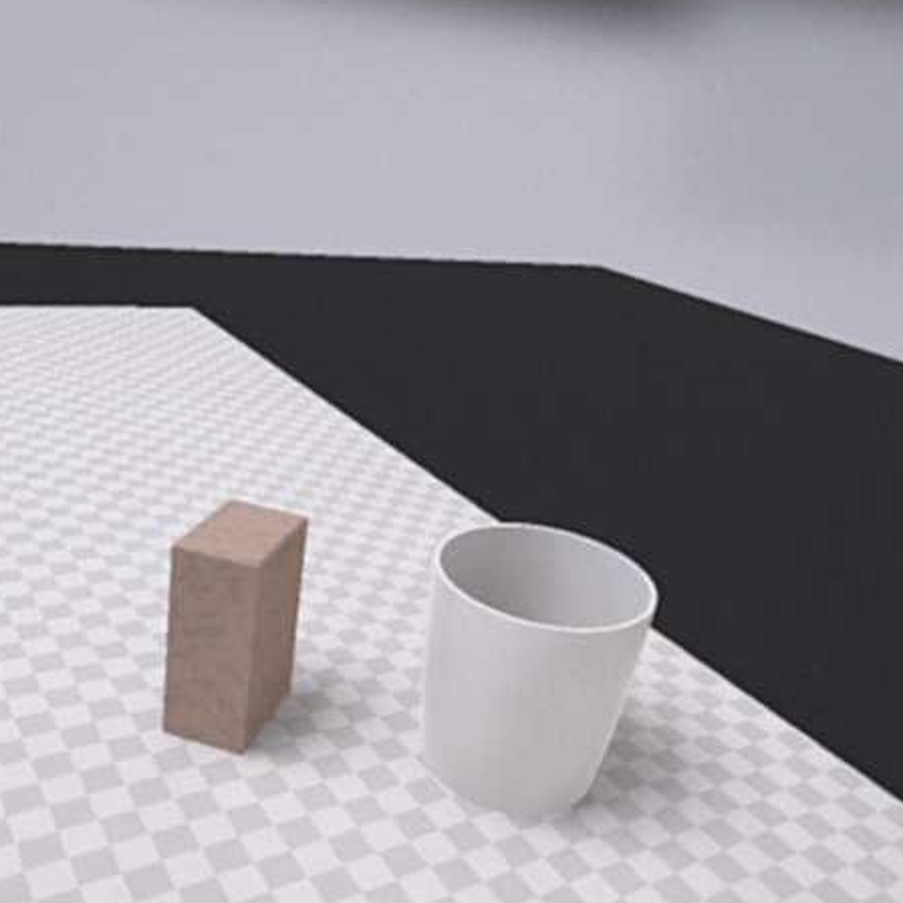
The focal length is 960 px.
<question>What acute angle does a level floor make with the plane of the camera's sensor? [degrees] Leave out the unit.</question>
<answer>70</answer>
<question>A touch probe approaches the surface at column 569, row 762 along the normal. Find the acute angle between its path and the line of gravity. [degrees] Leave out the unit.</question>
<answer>83</answer>
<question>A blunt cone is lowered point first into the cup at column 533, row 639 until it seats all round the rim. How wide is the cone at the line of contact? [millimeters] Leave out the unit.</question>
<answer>58</answer>
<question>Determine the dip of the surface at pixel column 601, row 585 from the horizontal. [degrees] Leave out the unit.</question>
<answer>88</answer>
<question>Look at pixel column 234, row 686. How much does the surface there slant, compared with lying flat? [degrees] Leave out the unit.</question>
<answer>90</answer>
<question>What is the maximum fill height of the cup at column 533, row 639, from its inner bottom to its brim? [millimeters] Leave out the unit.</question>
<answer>58</answer>
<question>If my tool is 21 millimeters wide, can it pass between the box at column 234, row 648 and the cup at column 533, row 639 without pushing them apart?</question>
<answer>Yep.</answer>
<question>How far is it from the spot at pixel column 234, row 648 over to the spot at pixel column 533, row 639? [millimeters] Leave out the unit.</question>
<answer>79</answer>
